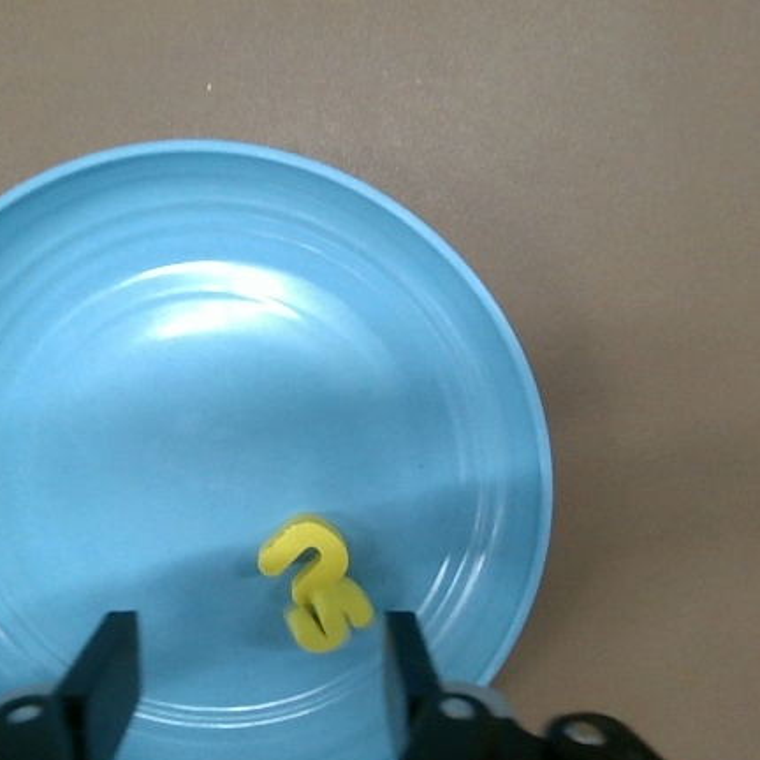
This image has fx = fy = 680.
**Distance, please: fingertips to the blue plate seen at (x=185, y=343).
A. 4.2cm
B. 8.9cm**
B

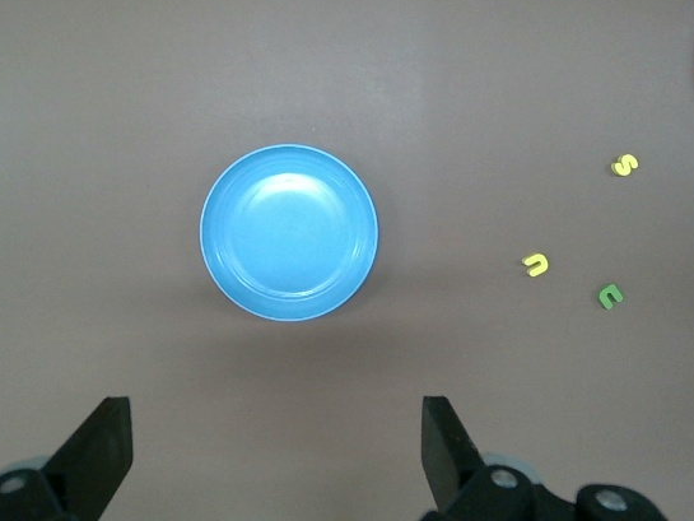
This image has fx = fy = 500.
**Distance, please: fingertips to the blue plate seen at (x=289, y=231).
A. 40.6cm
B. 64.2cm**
A

